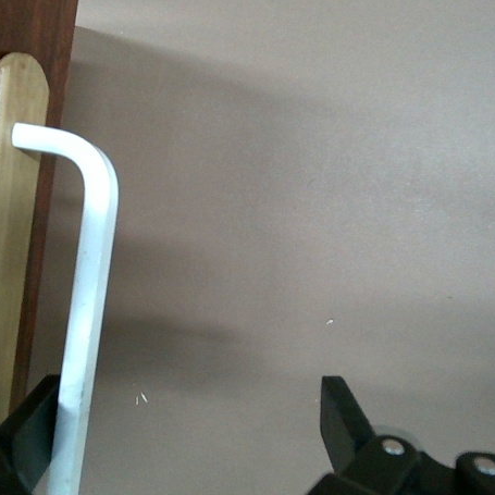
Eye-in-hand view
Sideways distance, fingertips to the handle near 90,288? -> left by 2.9 cm
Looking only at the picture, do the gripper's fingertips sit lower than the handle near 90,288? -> yes
